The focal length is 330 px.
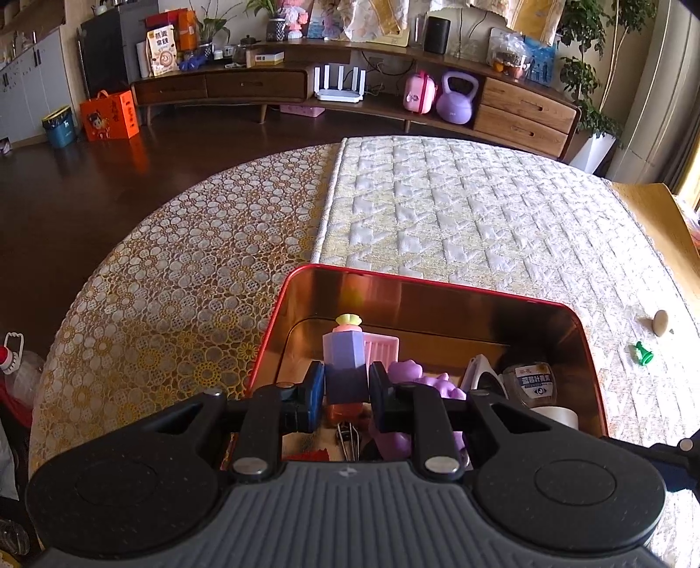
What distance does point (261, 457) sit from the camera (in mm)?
61

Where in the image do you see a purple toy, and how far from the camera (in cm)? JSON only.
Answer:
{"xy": [405, 372], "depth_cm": 15.5}

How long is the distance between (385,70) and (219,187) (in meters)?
1.649

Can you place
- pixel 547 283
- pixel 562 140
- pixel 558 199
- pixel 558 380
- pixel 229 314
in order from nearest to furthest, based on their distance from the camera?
pixel 558 380
pixel 229 314
pixel 547 283
pixel 558 199
pixel 562 140

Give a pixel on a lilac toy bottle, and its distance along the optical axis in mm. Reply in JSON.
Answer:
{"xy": [346, 365], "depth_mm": 144}

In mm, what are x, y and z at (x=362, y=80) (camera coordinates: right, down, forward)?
(79, -1067, 1414)

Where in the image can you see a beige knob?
(661, 322)

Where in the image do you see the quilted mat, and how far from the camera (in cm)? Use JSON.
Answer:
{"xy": [460, 206], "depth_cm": 33.7}

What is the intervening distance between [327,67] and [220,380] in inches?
66.57

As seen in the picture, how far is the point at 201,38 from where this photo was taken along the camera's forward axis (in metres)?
1.405

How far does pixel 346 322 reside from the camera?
192 mm

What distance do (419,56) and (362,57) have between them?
37.0 centimetres

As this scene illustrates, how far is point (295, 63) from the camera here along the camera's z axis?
4.446ft

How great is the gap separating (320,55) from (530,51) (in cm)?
109.7

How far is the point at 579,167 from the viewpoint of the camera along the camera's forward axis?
4.333ft

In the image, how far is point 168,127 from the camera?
62.56 inches

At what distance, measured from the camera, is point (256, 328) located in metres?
0.226

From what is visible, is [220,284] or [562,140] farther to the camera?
[562,140]

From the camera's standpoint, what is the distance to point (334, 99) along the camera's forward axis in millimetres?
1457

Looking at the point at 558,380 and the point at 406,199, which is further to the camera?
the point at 406,199

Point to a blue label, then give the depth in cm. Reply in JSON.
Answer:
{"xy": [530, 385], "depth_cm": 17.6}

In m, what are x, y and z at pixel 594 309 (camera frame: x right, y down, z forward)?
(0.243, 0.018, 0.254)

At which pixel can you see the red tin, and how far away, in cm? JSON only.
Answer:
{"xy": [582, 347], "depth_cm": 15.6}
